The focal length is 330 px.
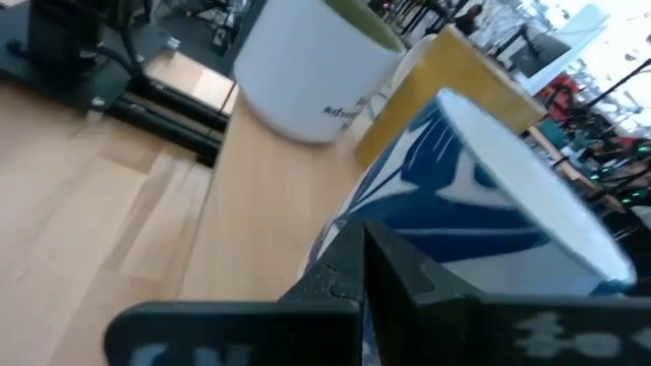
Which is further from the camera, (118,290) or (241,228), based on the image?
(118,290)

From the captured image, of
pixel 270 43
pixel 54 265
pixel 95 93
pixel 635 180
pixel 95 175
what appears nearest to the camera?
pixel 270 43

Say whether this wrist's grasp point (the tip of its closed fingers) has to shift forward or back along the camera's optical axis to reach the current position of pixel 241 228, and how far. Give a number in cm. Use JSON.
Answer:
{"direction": "forward", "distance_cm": 5.7}

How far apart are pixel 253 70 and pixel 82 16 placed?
0.205 m

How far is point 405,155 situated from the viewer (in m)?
0.112

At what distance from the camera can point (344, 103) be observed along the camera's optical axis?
0.228 metres

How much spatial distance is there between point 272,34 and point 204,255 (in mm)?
144

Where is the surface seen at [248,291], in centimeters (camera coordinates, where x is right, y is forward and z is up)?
(-3.3, 14.6, -4.9)

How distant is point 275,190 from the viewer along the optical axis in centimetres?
19.9

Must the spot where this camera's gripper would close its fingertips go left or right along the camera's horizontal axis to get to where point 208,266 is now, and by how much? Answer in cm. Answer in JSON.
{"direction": "left", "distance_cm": 6.1}

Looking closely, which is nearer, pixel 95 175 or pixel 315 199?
pixel 315 199

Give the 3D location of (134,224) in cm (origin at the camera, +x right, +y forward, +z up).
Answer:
(-16.7, 29.1, -3.8)

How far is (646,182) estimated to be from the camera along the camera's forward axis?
2.787 metres

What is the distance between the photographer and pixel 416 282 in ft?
0.210

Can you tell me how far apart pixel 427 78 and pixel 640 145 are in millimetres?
3593

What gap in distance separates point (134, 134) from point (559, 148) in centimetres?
314.4

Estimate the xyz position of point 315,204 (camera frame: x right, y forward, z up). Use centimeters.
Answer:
(-0.5, 21.2, -1.5)

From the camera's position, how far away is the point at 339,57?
0.203 m

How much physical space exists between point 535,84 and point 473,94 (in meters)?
3.786

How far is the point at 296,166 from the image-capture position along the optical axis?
8.95 inches

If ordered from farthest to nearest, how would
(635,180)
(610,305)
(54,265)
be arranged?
(635,180) → (54,265) → (610,305)

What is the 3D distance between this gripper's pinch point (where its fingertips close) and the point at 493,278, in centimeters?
4.2

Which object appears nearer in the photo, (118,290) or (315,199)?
(315,199)

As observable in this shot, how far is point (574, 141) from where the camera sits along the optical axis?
270.2cm

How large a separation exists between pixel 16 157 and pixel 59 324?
14.9 cm

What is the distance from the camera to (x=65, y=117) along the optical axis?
0.320 metres

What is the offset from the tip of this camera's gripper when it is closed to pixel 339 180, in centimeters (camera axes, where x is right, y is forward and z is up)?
(0.1, 13.8, 1.9)
